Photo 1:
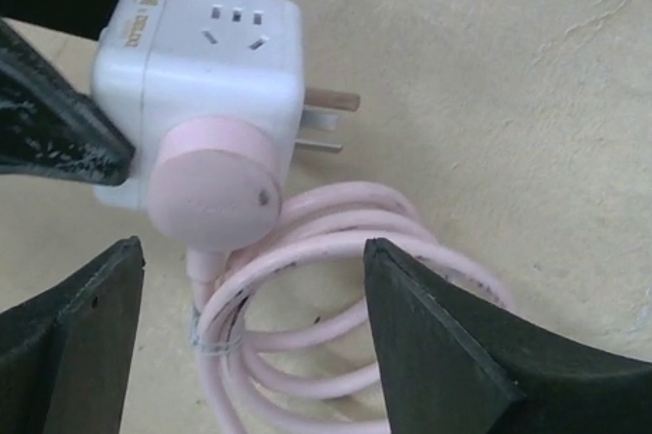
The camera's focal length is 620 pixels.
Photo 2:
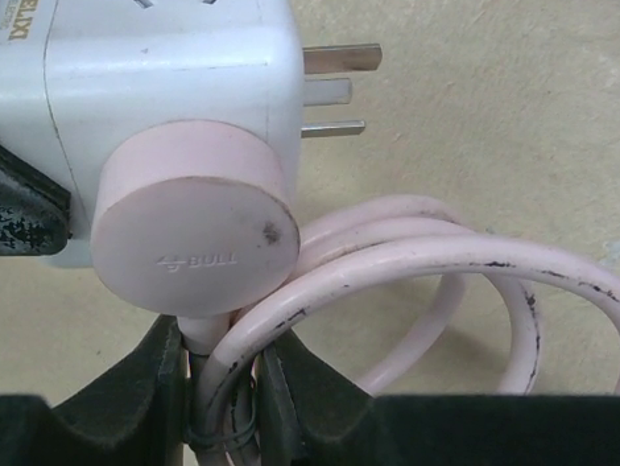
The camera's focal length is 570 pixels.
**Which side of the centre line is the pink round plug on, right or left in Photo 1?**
left

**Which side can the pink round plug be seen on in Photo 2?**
left

